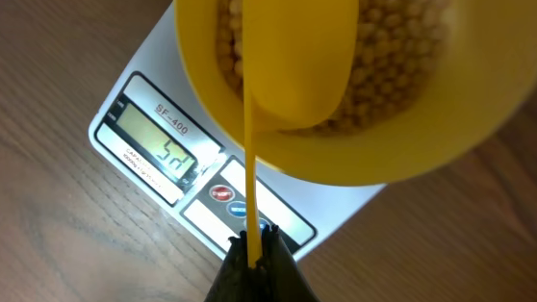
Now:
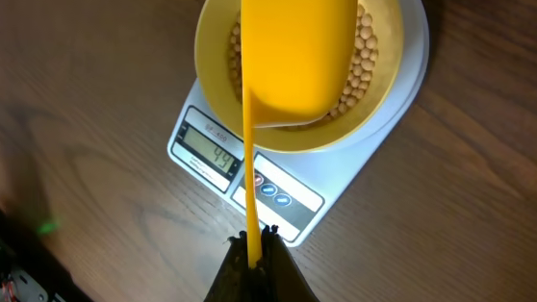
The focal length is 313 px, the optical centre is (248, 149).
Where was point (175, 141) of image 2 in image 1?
[103, 122]
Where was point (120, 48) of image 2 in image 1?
out of view
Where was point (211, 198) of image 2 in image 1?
[148, 208]
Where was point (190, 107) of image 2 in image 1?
[134, 74]
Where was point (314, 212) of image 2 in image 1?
[299, 245]
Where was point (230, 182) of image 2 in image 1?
[183, 192]
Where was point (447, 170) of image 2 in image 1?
[464, 206]
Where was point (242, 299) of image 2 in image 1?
on the gripper
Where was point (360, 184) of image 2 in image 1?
[357, 211]
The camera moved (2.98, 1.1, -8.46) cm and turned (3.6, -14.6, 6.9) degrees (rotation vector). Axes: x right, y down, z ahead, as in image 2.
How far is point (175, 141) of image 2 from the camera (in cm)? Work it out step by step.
In image 1: (103, 122)
Lens distortion: small
Without the rotation = (103, 122) rotated by (-3.6, 14.6, -6.9) degrees = (191, 155)
Shift in x = 191 - 175 = 16 px
Pixels from centre = 191 - 248 = -57 px
Depth = (focal length * move right - pixels from centre * move ahead) / shift = (313 * 2.98 - (-57) * (-8.46)) / 16 = (932.74 - 482.22) / 16 = 450.52 / 16 = 28.2 cm
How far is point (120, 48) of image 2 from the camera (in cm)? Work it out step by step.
In image 1: out of view, so can't triangulate
Depth ≈ 31.6 cm
